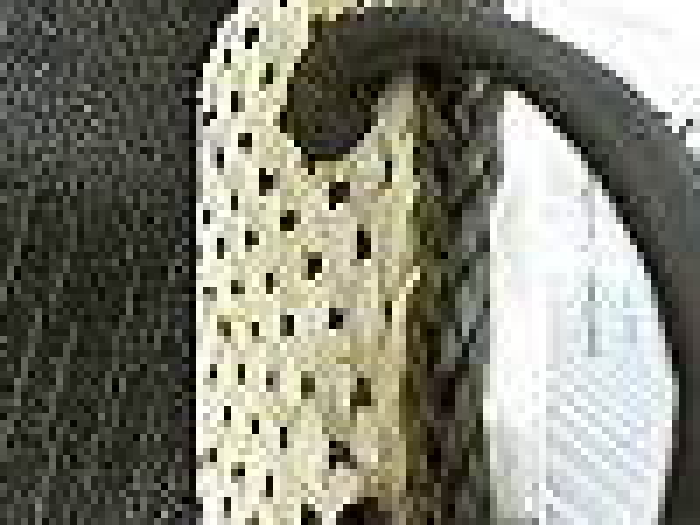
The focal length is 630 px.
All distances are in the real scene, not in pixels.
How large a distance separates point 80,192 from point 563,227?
17.3 centimetres

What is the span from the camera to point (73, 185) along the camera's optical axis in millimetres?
232

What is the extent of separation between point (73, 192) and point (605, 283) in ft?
0.629

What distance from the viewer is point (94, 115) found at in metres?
0.239

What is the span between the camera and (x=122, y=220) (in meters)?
0.239

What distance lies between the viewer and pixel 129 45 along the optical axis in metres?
0.250

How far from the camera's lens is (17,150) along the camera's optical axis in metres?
0.224

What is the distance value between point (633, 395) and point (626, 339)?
0.70 inches

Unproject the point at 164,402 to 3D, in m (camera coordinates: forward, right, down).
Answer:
(0.237, -0.072, 0.054)

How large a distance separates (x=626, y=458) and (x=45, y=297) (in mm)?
204

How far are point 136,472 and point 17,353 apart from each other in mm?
62

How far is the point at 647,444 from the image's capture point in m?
0.206

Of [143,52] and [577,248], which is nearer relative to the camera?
[577,248]

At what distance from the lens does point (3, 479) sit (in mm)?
208

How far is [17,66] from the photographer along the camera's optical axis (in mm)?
228

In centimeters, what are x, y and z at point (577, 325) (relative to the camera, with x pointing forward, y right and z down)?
(20.0, 7.0, 2.0)

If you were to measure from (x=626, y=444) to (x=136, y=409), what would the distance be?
17.0cm

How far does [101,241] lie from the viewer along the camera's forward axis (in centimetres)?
23.4

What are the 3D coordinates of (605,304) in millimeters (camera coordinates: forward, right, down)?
(207, 82, 14)
